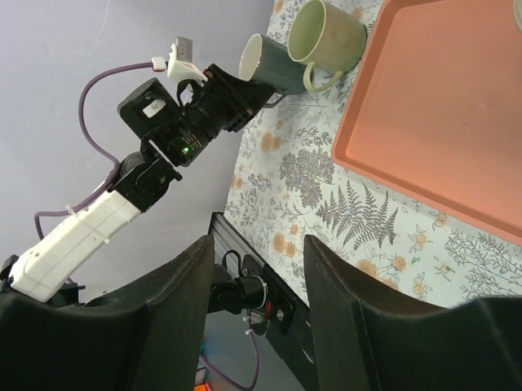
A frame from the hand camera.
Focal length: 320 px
On which side should I place a label so it sits over the tray at (430, 128), right or left? Format: JSON
=> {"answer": "right"}
Which half of the photo, left or right, would you crop off to keep the part of the tray at (430, 128)? Format: JSON
=> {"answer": "left"}
